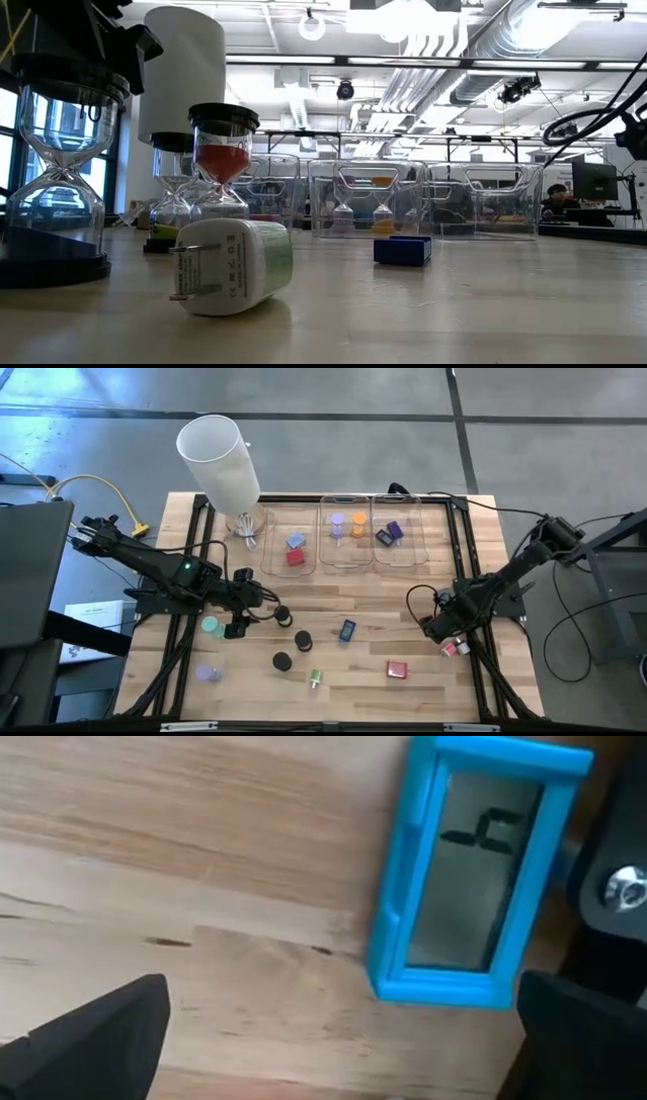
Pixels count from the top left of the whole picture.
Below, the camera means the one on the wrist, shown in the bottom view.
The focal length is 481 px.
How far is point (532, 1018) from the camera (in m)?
0.103
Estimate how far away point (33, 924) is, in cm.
11.6
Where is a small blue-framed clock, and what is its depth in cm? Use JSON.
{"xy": [470, 863], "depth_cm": 11.1}
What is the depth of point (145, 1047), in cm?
9.4
